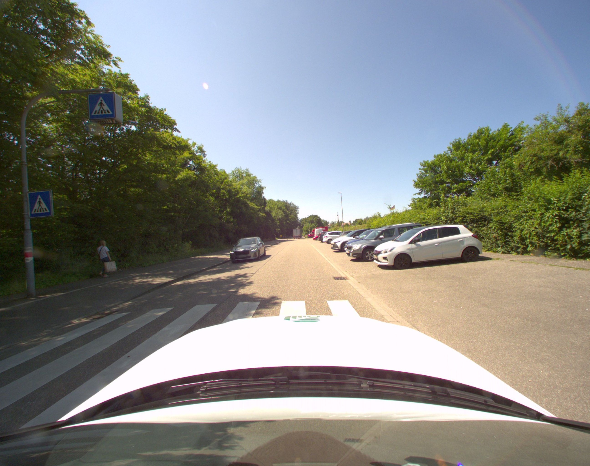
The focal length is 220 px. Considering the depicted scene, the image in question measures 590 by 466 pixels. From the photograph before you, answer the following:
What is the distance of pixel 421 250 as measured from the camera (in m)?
8.22

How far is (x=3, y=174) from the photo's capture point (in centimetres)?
753

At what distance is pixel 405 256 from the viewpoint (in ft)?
27.1

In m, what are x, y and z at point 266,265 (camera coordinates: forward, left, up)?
(11.05, 1.64, -1.69)

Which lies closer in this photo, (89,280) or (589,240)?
(589,240)

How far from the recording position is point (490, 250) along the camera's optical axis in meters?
9.44

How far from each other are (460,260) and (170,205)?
65.6 ft

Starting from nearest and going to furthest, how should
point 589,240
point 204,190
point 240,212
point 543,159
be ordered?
point 589,240 → point 543,159 → point 204,190 → point 240,212

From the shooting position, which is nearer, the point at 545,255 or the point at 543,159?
the point at 545,255

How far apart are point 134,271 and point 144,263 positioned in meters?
2.35

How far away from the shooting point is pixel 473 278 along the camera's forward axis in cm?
577

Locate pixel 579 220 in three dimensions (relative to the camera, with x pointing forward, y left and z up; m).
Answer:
(6.65, -8.45, 0.34)

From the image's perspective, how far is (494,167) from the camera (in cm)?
1506

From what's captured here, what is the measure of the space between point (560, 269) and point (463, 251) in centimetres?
252

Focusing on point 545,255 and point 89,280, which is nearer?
point 545,255

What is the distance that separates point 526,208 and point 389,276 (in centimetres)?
593

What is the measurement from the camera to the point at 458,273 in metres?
6.42

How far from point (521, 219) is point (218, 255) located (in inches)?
754

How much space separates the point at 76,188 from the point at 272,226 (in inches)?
2182

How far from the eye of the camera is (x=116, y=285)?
7824mm

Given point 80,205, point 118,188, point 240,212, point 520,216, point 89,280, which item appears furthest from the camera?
point 240,212

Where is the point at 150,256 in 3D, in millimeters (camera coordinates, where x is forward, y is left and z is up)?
(14607, 9868, -1644)

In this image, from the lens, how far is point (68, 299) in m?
6.33
